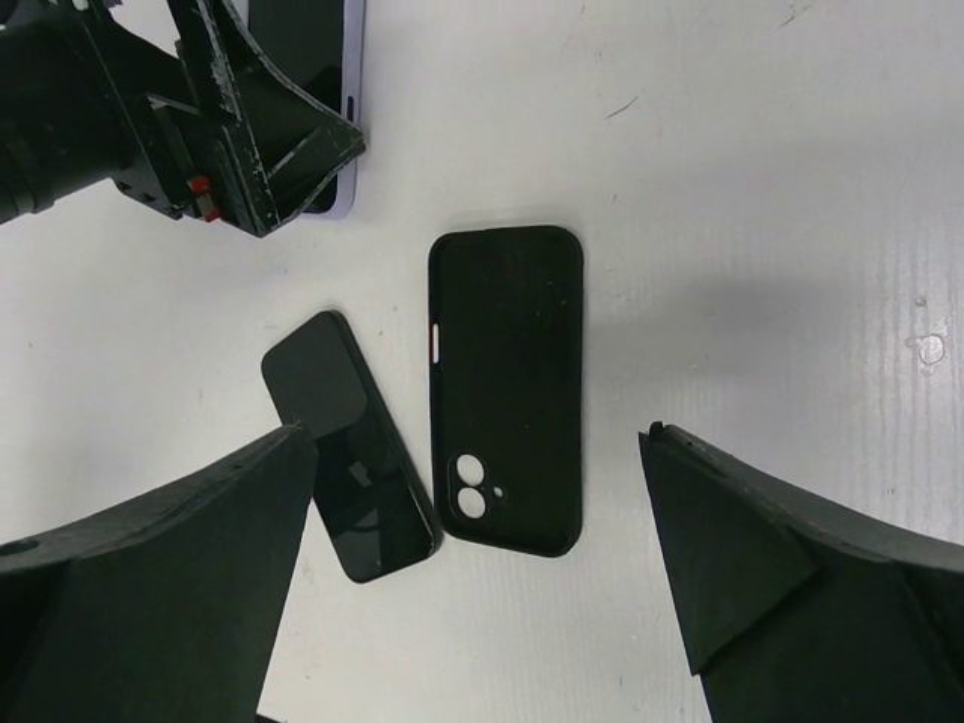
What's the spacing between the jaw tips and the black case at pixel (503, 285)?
13.4 centimetres
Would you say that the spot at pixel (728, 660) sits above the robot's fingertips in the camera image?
No
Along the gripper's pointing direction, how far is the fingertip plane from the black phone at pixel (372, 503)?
6.4 centimetres
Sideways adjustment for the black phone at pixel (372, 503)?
Left 6.0 centimetres
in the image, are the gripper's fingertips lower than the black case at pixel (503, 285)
Yes
